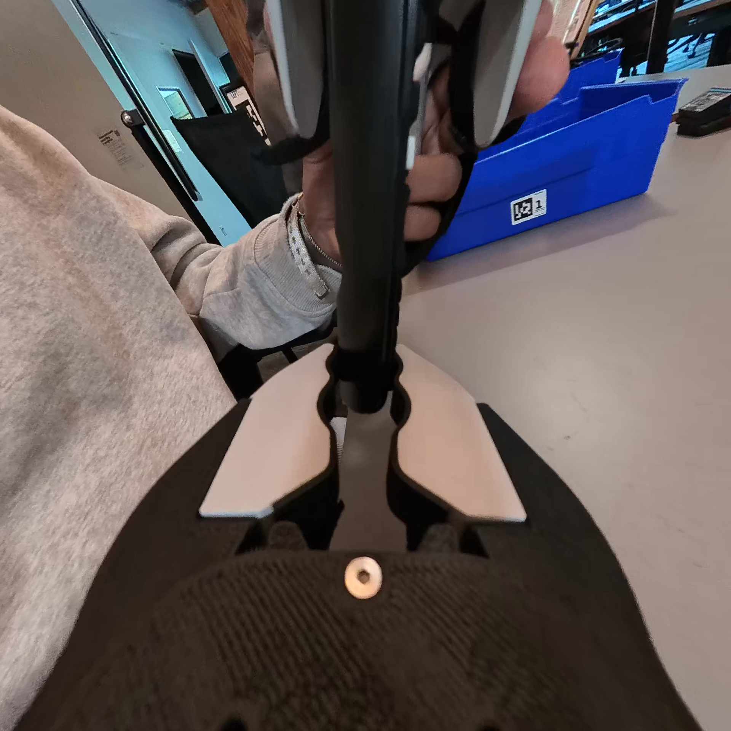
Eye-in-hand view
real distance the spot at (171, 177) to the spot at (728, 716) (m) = 0.90
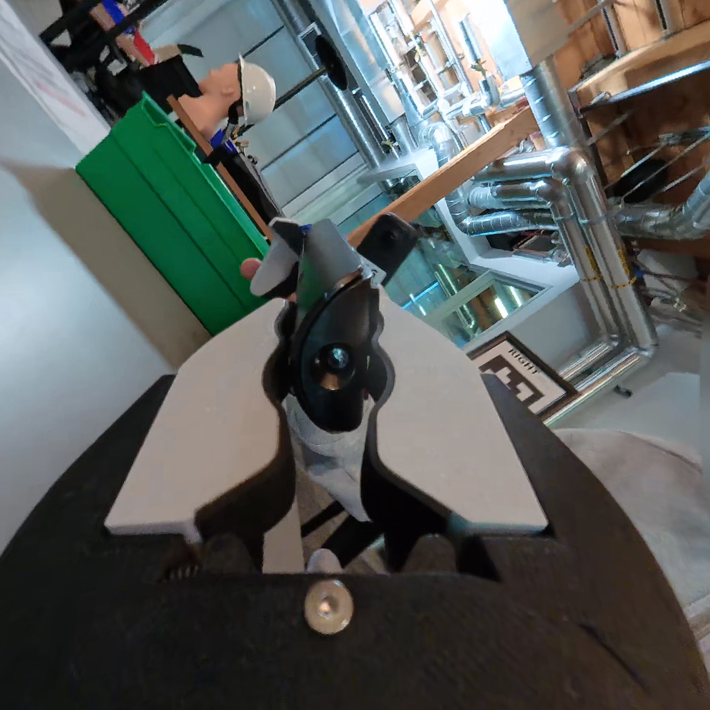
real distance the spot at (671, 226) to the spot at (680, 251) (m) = 0.57
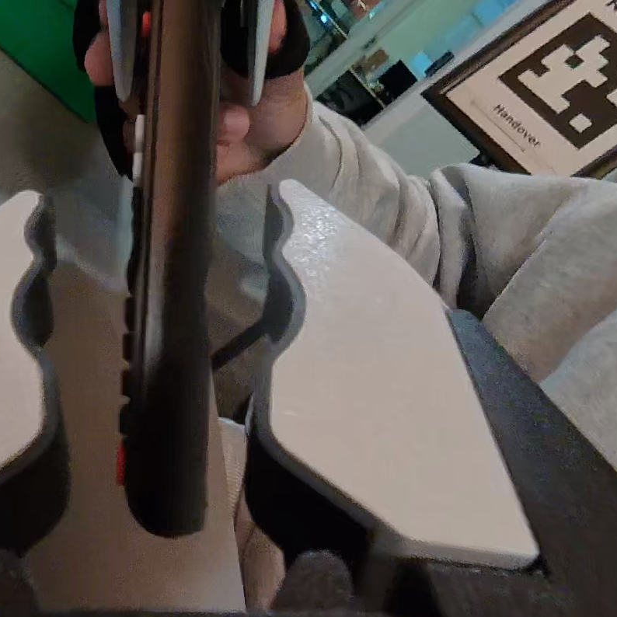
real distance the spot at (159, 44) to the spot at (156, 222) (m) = 0.05
